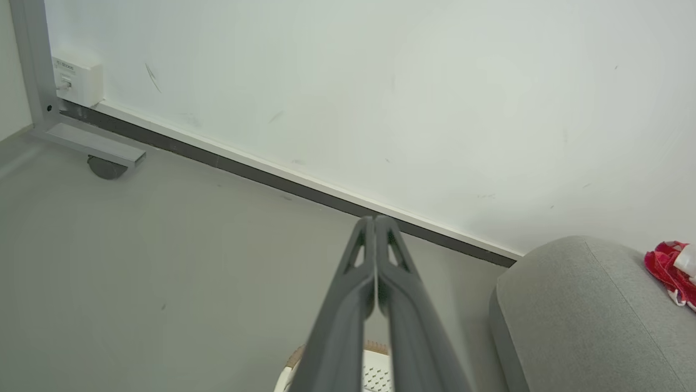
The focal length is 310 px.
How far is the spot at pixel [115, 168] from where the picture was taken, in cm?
Close to 64.0 centimeters.
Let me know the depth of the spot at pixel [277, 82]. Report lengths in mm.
It's 666 millimeters away.
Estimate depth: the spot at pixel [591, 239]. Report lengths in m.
The camera is 0.573 meters from the spot at pixel [591, 239].
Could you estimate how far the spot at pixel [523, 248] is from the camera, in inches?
I'd estimate 36.1 inches.
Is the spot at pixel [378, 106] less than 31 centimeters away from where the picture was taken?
No.
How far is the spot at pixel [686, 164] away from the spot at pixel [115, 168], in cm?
About 134.4 centimeters.
